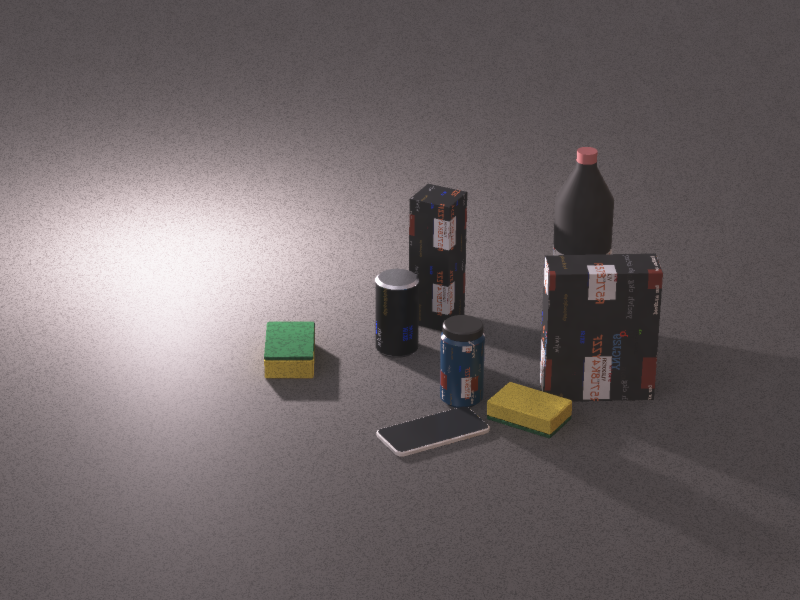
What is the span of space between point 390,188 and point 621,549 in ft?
3.847

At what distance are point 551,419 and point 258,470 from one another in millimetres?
420

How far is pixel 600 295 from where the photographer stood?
9.829 feet

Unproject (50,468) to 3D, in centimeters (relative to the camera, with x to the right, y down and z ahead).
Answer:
(-48.3, 23.3, 290.3)

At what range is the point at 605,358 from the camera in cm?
304.4

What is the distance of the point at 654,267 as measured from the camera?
2.999 m

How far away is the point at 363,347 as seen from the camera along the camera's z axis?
321.7cm

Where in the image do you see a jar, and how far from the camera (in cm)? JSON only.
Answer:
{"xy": [462, 361], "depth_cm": 301.4}

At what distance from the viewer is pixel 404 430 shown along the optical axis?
2.983 m

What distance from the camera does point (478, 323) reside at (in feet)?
9.916

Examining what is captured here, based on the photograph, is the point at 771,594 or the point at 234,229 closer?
the point at 771,594

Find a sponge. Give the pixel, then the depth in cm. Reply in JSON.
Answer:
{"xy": [289, 350], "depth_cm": 312.9}

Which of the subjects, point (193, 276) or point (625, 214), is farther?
point (625, 214)

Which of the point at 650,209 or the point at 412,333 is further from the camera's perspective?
the point at 650,209

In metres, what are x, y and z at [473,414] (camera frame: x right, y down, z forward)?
(0.106, 0.165, 3.024)

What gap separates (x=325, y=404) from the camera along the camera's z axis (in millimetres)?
3063

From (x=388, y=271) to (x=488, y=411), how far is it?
0.294m

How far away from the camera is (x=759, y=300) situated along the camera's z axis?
336.5 cm

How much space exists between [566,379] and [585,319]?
10.1 centimetres
